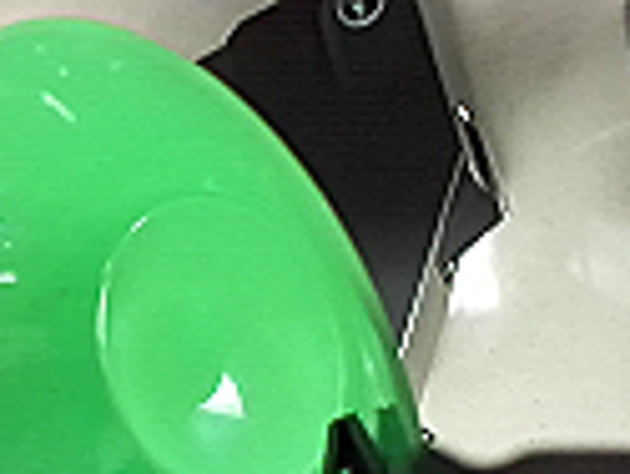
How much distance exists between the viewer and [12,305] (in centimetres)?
18.1

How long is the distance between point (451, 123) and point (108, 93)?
34.8cm

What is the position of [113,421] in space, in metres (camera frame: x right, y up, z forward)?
(-0.082, -0.075, 0.183)

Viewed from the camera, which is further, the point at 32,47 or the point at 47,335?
the point at 47,335

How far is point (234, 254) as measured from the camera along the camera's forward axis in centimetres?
17.1

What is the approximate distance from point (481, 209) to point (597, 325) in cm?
37.1

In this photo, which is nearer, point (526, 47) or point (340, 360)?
point (340, 360)

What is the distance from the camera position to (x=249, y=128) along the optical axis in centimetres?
13.6

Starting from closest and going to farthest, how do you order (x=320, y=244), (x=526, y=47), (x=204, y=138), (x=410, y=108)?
(x=320, y=244) < (x=204, y=138) < (x=410, y=108) < (x=526, y=47)

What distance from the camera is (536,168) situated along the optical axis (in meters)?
0.699

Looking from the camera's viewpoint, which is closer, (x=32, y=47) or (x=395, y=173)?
(x=32, y=47)

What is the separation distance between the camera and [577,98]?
2.207ft

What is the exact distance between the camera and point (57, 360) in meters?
0.183

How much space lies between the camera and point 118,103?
160 mm

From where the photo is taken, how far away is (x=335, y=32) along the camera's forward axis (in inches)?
19.01

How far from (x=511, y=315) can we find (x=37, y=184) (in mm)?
710

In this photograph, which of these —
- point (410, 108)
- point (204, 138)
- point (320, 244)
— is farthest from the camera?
point (410, 108)

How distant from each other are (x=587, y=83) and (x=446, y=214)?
1.330ft

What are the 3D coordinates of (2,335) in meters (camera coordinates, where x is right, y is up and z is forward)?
(-0.127, -0.040, 0.180)

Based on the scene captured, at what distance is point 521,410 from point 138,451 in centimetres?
71.3

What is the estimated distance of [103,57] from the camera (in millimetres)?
148

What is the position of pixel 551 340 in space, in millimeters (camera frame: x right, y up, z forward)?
(366, -160, 715)

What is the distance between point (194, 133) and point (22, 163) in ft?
0.254
